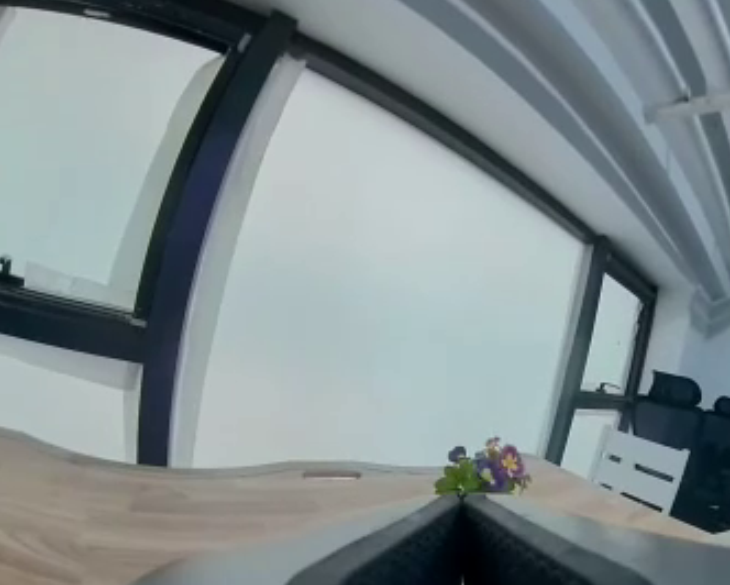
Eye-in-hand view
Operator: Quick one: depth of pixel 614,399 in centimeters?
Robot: Approx. 156.8 centimeters
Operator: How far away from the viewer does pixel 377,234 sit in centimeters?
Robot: Approx. 105.7 centimeters
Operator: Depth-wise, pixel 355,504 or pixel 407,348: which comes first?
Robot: Pixel 355,504
